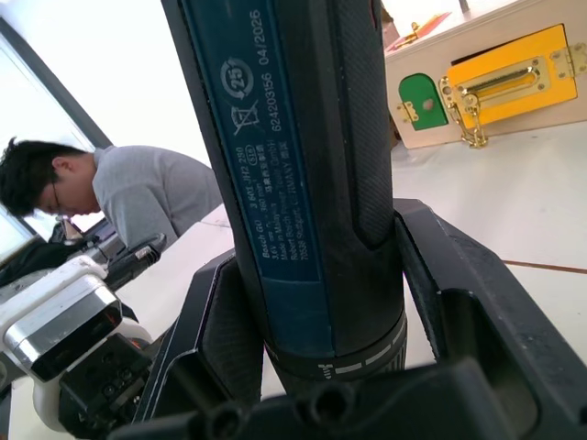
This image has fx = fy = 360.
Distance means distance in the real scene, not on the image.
### Checking: how far is pixel (x=558, y=154) from pixel (x=426, y=319)? Roughly is fine.
35 centimeters

### Does the gap between the lens and pixel (x=315, y=204) exceed 2.8 centimeters?
Yes

### Checking: how far is pixel (x=112, y=409) from pixel (x=106, y=390)? Roughly is fine.
1 centimeter

### Compare the depth of pixel (x=123, y=236) and pixel (x=106, y=390). Which is farther?
Pixel (x=123, y=236)

### Estimate the camera's range to pixel (x=558, y=154). Roughly is fine.
32 centimeters

### What's the range from the camera to pixel (x=426, y=319)? Roughly is fine.
6 centimeters

### Is distance camera to pixel (x=89, y=368) smaller than 6 centimeters?
No

